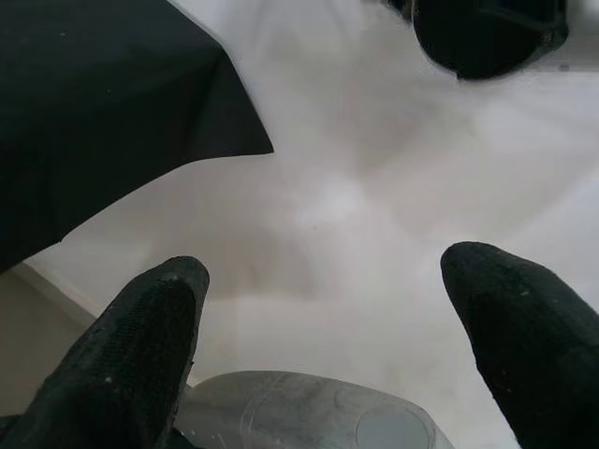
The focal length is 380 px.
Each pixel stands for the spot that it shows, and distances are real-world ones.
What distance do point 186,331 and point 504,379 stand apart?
0.214 ft

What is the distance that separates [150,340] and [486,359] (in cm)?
6.7

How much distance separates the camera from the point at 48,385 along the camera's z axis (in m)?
0.060

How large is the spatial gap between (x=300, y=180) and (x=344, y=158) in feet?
0.207

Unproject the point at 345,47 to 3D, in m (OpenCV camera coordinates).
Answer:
(0.036, -0.150, 0.317)

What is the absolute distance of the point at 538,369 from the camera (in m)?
0.065

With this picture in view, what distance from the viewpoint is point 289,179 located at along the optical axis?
427mm

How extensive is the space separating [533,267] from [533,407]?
0.026 meters

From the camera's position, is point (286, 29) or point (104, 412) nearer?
point (104, 412)

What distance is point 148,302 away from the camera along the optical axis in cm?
7.3

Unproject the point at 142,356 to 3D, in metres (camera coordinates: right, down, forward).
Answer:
(-0.028, 0.023, 0.067)

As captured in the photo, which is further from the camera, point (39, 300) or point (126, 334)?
point (39, 300)

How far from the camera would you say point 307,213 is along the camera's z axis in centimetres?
44.5

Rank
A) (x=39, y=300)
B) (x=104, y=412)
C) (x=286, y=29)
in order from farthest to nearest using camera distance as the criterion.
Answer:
(x=39, y=300), (x=286, y=29), (x=104, y=412)

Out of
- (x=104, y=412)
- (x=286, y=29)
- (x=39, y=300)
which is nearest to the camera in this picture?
(x=104, y=412)

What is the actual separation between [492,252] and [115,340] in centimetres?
7.9

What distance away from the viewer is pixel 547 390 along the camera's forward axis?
63 millimetres

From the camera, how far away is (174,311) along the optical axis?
0.077 meters

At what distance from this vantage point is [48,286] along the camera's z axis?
0.850 m

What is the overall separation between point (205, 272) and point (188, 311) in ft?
0.067

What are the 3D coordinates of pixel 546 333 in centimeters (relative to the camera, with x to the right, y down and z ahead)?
(4.1, 1.8, 6.4)

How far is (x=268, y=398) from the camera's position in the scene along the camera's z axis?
27.3cm

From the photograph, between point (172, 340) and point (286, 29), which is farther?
point (286, 29)
